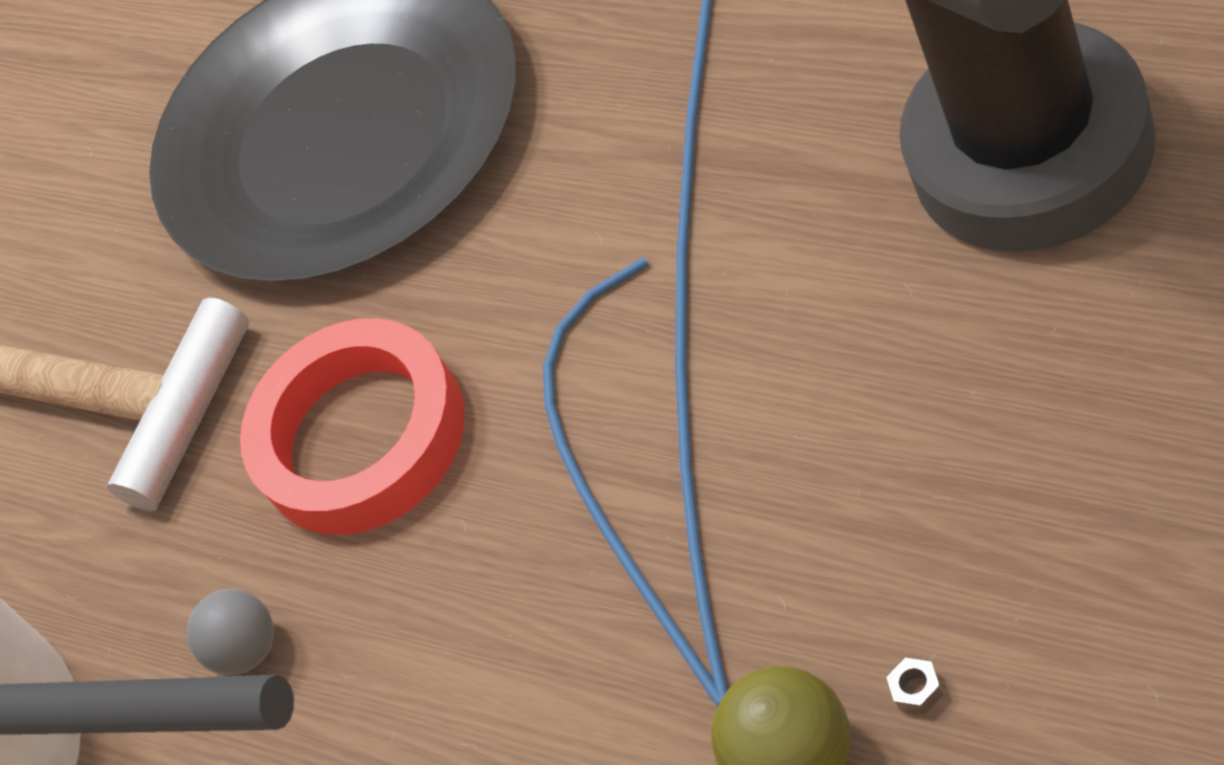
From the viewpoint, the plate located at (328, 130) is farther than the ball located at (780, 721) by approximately 332 millimeters.
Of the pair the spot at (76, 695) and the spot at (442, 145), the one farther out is the spot at (442, 145).
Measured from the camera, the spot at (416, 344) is 1138 millimeters away.
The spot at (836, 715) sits 943 millimeters from the camera.
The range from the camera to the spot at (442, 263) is 1192 millimeters.
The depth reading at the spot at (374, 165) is 1239 millimeters.
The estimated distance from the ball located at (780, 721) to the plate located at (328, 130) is 481 millimeters.
